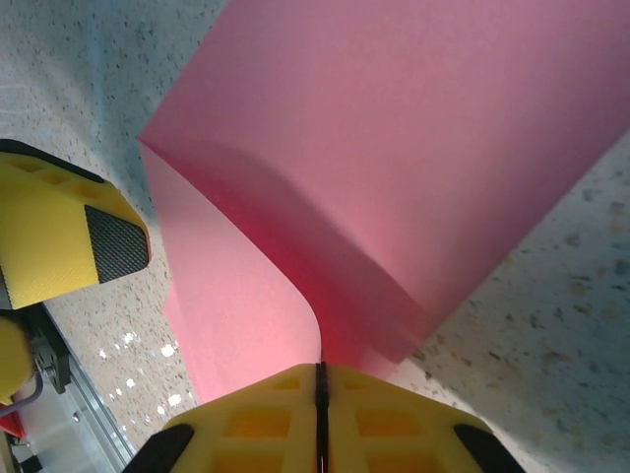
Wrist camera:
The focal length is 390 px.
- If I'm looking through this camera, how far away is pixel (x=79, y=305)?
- 286mm
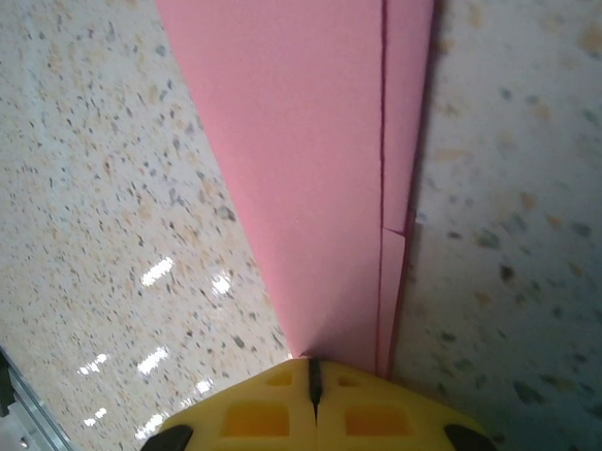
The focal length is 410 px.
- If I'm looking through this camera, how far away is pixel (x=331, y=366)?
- 84mm
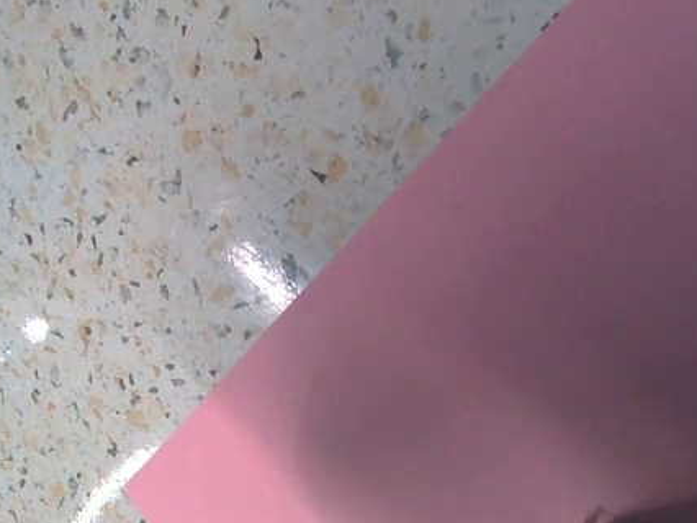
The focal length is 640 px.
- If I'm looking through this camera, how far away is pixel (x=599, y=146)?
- 81mm
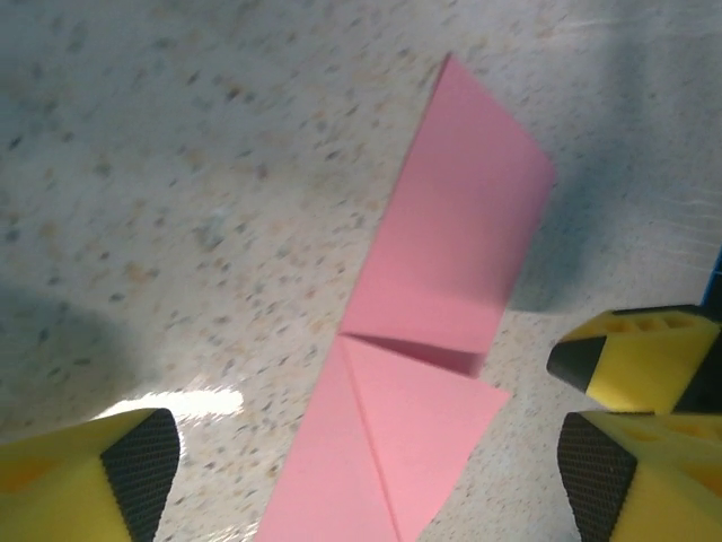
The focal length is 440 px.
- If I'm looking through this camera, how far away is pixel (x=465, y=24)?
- 142mm
